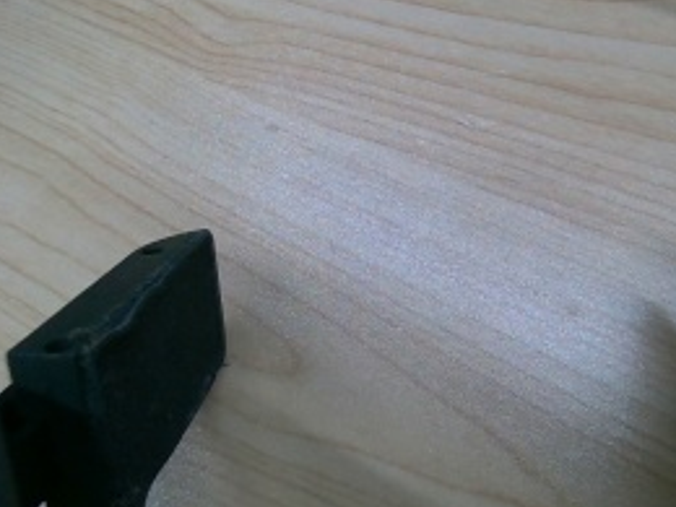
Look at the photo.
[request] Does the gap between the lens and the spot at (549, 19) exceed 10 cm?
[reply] Yep.
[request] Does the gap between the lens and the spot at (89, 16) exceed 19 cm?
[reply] Nope.
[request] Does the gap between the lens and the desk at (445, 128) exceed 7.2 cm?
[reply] Yep.
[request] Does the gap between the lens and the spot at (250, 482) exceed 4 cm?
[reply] Yep.
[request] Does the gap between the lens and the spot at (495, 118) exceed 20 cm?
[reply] Nope.
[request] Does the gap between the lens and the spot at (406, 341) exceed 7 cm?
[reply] Yep.
